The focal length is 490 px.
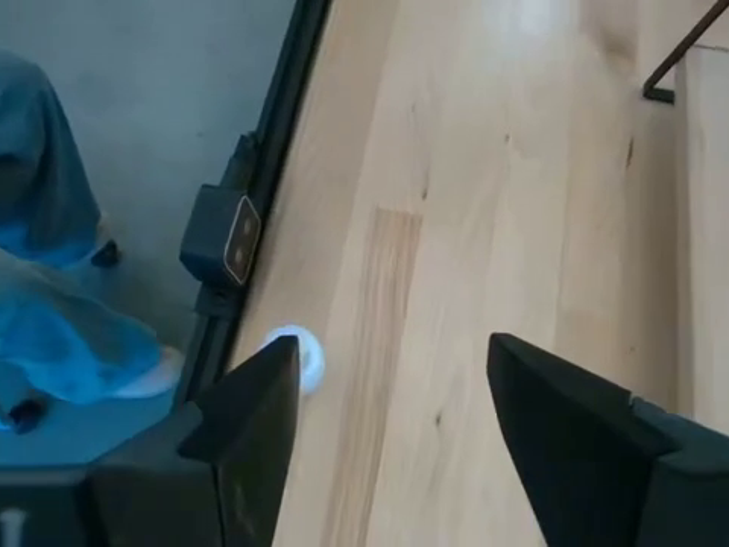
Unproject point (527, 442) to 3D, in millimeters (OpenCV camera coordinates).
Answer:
(29, 30, 90)

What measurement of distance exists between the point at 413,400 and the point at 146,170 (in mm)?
1084

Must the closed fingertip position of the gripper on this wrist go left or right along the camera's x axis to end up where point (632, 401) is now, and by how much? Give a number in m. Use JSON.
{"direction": "right", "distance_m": 0.033}

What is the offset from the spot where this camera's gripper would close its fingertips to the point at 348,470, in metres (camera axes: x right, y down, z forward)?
(-0.016, 0.094, 0.172)

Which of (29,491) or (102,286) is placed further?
(102,286)

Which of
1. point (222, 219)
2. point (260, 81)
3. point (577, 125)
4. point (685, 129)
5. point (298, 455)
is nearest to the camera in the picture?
point (222, 219)

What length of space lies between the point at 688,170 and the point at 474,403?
0.628 ft

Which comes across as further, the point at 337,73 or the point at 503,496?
the point at 337,73

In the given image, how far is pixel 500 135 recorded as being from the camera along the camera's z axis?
0.353 m

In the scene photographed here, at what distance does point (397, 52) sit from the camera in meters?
0.371

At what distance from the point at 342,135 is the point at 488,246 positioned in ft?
0.416

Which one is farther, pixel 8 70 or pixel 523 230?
pixel 8 70

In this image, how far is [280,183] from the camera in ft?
1.111

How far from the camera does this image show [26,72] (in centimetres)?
60.4

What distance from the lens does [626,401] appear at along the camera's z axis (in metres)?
0.074

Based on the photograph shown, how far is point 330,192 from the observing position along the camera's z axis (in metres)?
0.334

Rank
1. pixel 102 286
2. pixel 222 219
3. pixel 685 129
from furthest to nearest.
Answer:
pixel 102 286 → pixel 685 129 → pixel 222 219

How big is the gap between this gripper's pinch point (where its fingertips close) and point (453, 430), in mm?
201

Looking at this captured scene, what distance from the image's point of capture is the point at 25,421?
3.252 ft

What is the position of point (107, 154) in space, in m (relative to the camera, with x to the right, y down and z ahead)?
(-0.627, -0.291, 1.178)

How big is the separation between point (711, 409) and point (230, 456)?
28.3 centimetres

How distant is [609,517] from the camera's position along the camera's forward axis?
0.068 meters

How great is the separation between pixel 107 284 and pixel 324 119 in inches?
36.18

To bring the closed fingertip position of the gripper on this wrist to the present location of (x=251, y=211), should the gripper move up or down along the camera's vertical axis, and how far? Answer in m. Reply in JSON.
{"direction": "up", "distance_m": 0.054}

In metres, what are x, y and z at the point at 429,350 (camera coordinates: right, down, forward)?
(0.039, 0.047, 0.305)

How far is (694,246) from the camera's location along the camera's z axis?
28.7cm

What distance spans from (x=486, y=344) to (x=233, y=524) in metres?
0.262
